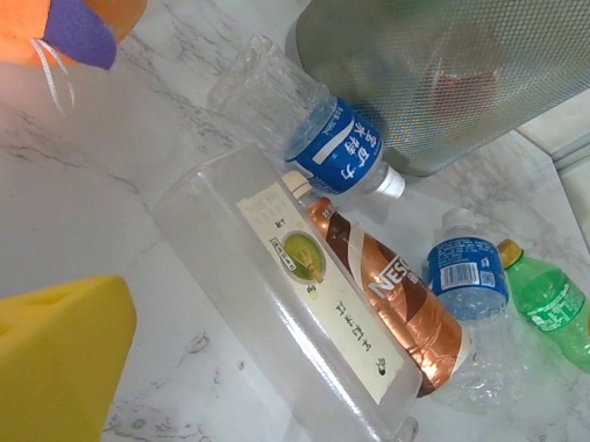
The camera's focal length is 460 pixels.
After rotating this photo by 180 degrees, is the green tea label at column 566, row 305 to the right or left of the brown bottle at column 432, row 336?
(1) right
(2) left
(2) left

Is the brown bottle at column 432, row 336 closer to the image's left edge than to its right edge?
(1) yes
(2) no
(2) no

